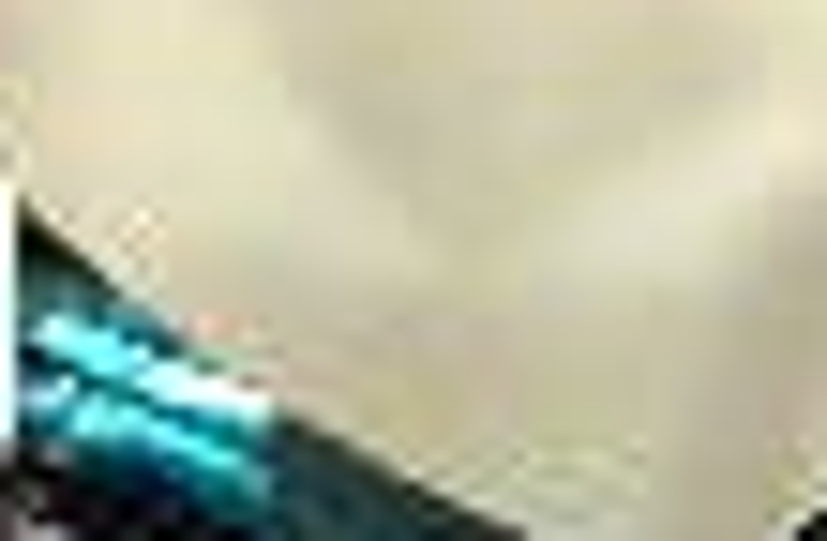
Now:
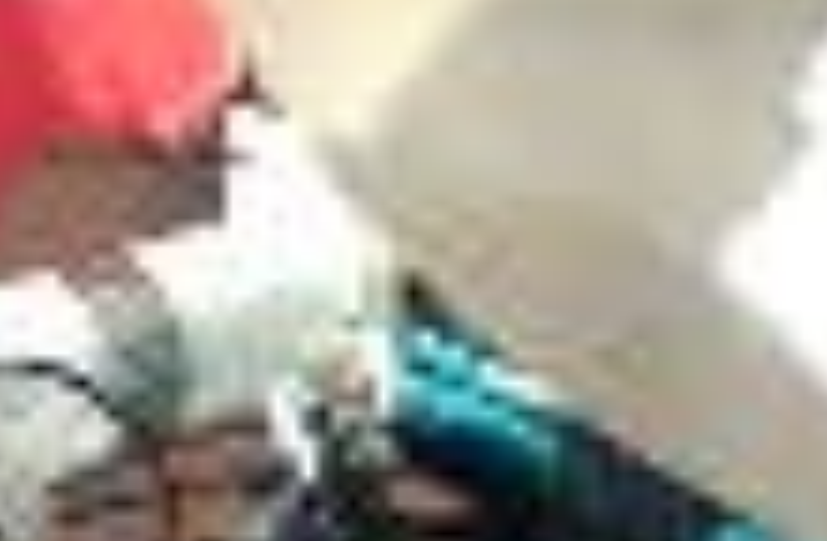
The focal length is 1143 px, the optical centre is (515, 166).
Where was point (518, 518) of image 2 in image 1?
out of view
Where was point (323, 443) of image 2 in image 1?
out of view
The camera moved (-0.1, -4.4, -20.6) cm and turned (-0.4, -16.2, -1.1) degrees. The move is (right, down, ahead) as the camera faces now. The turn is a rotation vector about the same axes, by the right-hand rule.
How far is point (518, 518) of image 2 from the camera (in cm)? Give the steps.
Match in image 1: out of view, so can't triangulate
Depth ≈ 62.0 cm
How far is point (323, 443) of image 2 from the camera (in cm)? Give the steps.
Match in image 1: out of view, so can't triangulate
Depth ≈ 66.4 cm
